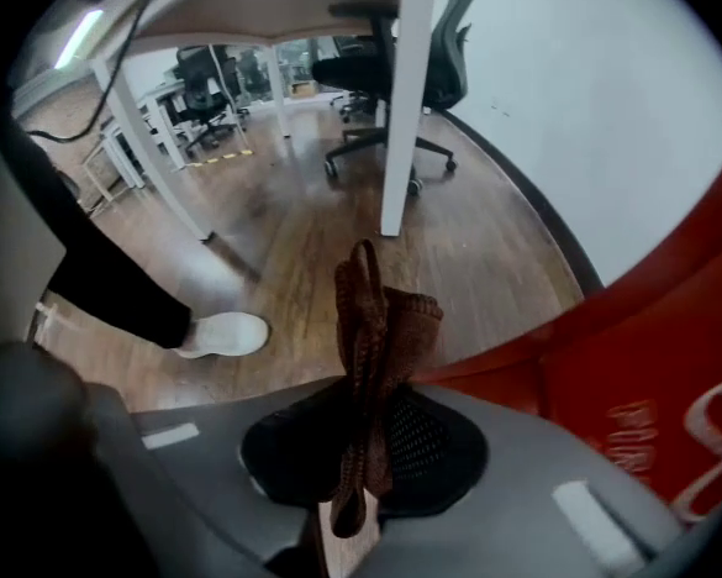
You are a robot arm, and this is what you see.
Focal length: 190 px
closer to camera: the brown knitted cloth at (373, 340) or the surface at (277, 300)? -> The brown knitted cloth at (373, 340).
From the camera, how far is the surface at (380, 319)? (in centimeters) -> 9.6 cm.
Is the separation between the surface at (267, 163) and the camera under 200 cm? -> Yes.
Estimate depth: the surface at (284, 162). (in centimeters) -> 80.5 cm.
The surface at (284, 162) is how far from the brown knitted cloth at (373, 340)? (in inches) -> 41.2 in.
